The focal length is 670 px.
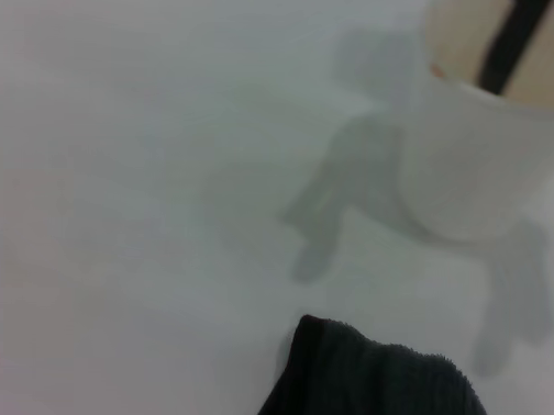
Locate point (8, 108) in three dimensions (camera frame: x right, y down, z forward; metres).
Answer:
(-0.119, -0.044, 0.299)

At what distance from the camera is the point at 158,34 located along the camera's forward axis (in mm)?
339

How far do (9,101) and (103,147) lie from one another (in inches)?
2.03

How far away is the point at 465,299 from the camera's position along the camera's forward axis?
0.843 ft

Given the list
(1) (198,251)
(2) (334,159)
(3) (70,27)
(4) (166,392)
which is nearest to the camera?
(4) (166,392)

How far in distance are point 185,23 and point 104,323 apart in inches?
6.86

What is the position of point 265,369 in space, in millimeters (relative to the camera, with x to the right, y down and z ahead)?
(-4, 56, 233)

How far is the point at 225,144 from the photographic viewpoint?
297mm

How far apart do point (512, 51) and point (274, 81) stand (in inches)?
5.10

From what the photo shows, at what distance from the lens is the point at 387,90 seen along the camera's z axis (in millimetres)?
327

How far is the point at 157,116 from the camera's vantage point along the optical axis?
303mm

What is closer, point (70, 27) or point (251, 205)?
point (251, 205)

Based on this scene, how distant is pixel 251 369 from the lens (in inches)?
9.16

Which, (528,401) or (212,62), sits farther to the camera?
(212,62)

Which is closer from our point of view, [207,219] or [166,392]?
[166,392]

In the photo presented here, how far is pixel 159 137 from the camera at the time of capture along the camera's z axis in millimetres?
296

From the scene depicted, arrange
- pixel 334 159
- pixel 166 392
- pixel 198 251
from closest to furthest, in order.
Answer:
1. pixel 166 392
2. pixel 198 251
3. pixel 334 159

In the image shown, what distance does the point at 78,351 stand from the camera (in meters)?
0.232

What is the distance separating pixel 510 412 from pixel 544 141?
93 millimetres

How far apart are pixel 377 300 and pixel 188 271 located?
72 millimetres

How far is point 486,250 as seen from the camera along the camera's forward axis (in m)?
0.272

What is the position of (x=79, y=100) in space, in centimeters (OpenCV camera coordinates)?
(-9.0, -4.9, 30.6)

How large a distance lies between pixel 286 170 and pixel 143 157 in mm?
62
